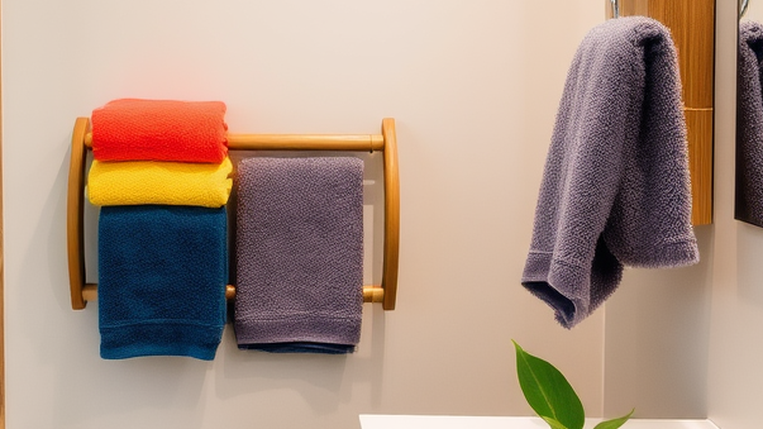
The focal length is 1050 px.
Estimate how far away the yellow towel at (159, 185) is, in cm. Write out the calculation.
Edge pixels: (86, 186), (232, 182)
Actual span ≈ 26.5 cm
Span in the image = √((232 - 86)² + (186 - 182)²) = 146 px
Depth = focal length · actual span / span in the image = 1050 · 26.5 / 146 = 190.6 cm
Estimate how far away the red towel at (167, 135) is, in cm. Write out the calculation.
Edge pixels: (91, 129), (226, 131)
Actual span ≈ 24.5 cm
Span in the image = √((226 - 91)² + (131 - 129)²) = 135 px
Depth = focal length · actual span / span in the image = 1050 · 24.5 / 135 = 190.6 cm
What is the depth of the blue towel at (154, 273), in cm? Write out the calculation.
Edge pixels: (162, 206), (162, 355)
Actual span ≈ 27.5 cm
Span in the image = 355 - 206 = 149 px
Depth = focal length · actual span / span in the image = 1050 · 27.5 / 149 = 193.8 cm
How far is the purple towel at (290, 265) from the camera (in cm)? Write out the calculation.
Edge pixels: (298, 154), (298, 350)
Actual span ≈ 37.1 cm
Span in the image = 350 - 154 = 196 px
Depth = focal length · actual span / span in the image = 1050 · 37.1 / 196 = 198.8 cm
